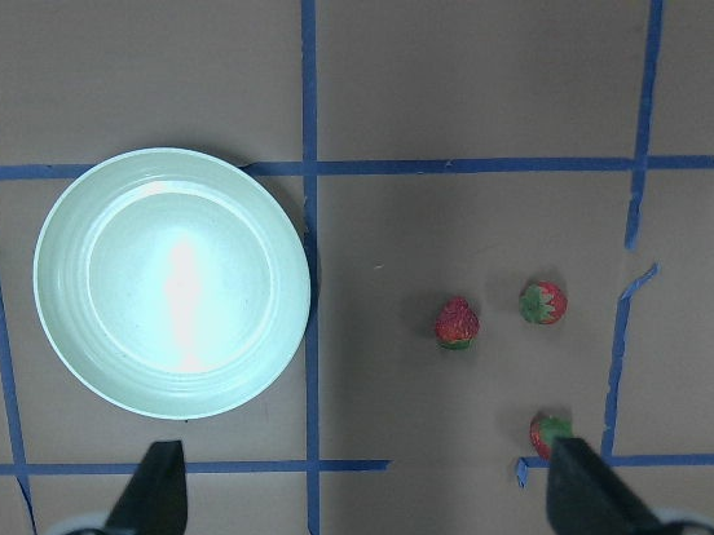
Prompt: In the camera view, is neither 'the gripper is left of the strawberry at pixel (457, 323)' nor 'the strawberry at pixel (457, 323) is right of the gripper' false?
Response: yes

Prompt: Where would you grab the mint-green plate at pixel (172, 270), its left or right side, to pull it out toward the nearest side edge of the image?
Response: left

